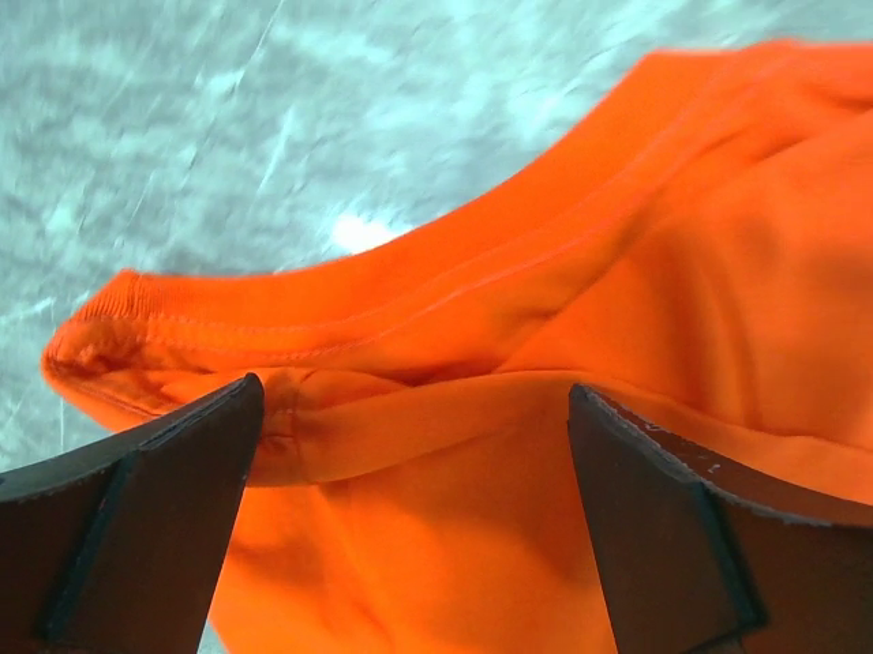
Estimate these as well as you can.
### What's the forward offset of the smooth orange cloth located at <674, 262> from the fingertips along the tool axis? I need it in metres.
0.025m in the pointing direction.

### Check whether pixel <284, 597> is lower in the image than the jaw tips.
Yes.

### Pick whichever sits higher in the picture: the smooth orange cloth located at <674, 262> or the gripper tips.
The smooth orange cloth located at <674, 262> is higher in the picture.

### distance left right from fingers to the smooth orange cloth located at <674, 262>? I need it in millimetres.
About 70mm to the right, I think.

